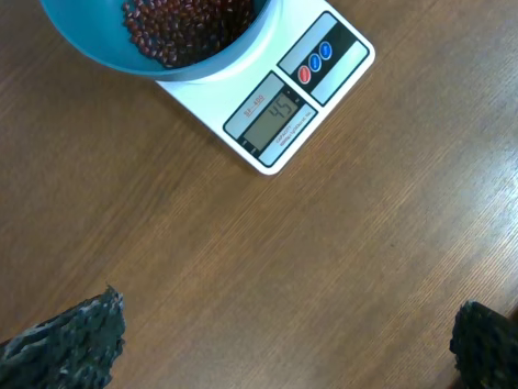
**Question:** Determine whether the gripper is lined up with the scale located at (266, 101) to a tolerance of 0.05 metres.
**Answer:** Yes

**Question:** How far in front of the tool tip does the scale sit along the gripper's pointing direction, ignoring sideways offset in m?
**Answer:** 0.247 metres

